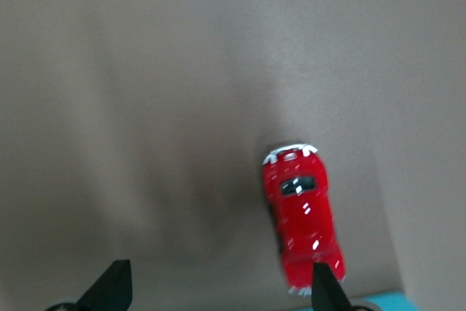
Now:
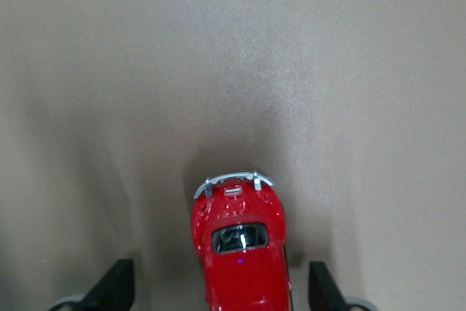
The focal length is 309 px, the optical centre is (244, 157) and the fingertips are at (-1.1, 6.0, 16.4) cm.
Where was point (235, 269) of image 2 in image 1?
[295, 207]
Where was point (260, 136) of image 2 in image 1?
[305, 118]
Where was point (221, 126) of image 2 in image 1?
[277, 114]
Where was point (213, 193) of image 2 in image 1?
[277, 159]
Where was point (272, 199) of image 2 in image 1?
[316, 162]
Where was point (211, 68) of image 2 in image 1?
[268, 74]
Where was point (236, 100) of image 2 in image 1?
[286, 95]
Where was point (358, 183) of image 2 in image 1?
[379, 147]
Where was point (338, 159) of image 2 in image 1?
[362, 130]
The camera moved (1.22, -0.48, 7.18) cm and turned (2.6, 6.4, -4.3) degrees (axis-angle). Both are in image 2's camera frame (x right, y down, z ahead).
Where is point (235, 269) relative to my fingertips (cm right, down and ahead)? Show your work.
Match in image 1: (295, 207)
Lens distortion: small
With the camera's turn undone = (295, 207) rotated by (-2.6, -6.4, 4.3) degrees = (256, 223)
Parallax in y = 223 − 269 = -46 px
Pixels from centre = 223 − 157 = 66 px
Depth = (focal length × move down − pixels from centre × move ahead) / parallax = (309 × (-0.48) − 66 × 7.18) / (-46) = (-148.32 − 473.88) / (-46) = -622.2 / (-46) = 13.5 cm
Right of the camera = (x − centre x) × depth / focal length = (235 − 244) × 13.5 / 309 = -0.4 cm
Down from the camera = (y − centre y) × depth / focal length = (269 − 157) × 13.5 / 309 = 4.9 cm
From the fingertips = (right, down, depth) − fingertips = (-0.4, 4.9, 13.5) − (-1.1, 6.0, 16.4) = (0.7, -1.1, -2.9) cm
Between the fingers? maybe
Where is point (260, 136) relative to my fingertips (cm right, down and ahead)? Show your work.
Match in image 1: (305, 118)
Lens distortion: small
With the camera's turn undone = (305, 118) rotated by (-2.6, -6.4, 4.3) degrees = (272, 136)
Parallax in x = 272 − 260 = 12 px
Pixels from centre = 272 − 244 = 28 px
Depth = (focal length × move right − pixels from centre × move ahead) / parallax = (309 × 1.22 − 28 × 7.18) / 12 = (376.98 − 201.04) / 12 = 175.94 / 12 = 14.7 cm
Right of the camera = (x − centre x) × depth / focal length = (260 − 244) × 14.7 / 309 = 0.8 cm
Down from the camera = (y − centre y) × depth / focal length = (136 − 157) × 14.7 / 309 = -1.0 cm
From the fingertips = (right, down, depth) − fingertips = (0.8, -1.0, 14.7) − (-1.1, 6.0, 16.4) = (1.9, -7.0, -1.7) cm
Between the fingers? no
